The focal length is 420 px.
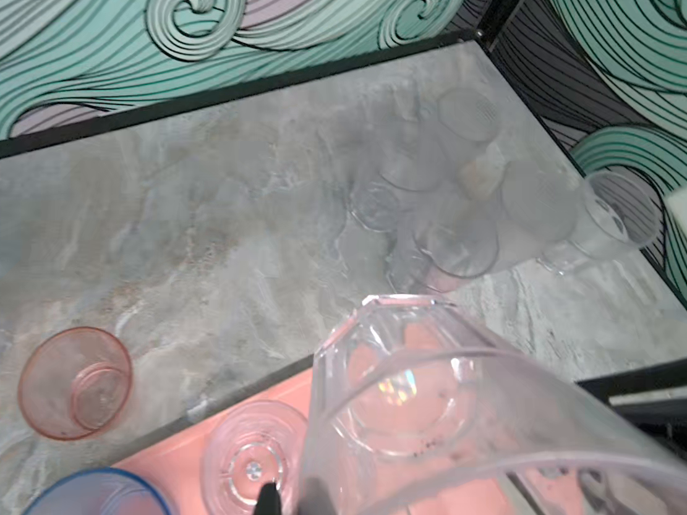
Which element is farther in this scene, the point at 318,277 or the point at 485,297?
the point at 485,297

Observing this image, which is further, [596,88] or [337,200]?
[596,88]

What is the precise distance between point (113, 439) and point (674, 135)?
2.344ft

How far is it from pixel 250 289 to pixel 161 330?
9.3cm

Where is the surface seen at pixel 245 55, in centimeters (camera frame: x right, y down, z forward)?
(-12.9, -24.2, 52.5)

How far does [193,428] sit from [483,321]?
12.28 inches

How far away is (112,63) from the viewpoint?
437 mm

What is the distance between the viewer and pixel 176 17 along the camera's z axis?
439mm

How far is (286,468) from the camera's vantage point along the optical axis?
35.2 cm

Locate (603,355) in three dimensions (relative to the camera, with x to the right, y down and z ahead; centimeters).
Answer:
(27.6, 10.0, 49.2)

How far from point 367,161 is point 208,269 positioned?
23.5 cm

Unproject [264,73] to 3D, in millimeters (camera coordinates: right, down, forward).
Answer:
(-112, -235, 564)

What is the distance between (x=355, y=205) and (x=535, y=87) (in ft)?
1.343

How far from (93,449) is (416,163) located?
453 mm

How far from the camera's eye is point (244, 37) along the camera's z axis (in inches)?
19.93

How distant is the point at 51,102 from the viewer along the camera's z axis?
42.9cm

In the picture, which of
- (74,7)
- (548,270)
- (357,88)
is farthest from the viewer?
(357,88)

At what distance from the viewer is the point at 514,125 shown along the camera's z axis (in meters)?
0.618

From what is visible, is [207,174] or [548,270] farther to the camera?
[548,270]

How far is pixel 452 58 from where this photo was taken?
64.8cm

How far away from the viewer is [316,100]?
0.546m

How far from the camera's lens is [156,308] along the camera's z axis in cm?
38.0

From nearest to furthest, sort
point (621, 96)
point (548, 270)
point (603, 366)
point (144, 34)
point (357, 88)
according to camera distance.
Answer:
point (144, 34)
point (603, 366)
point (548, 270)
point (357, 88)
point (621, 96)
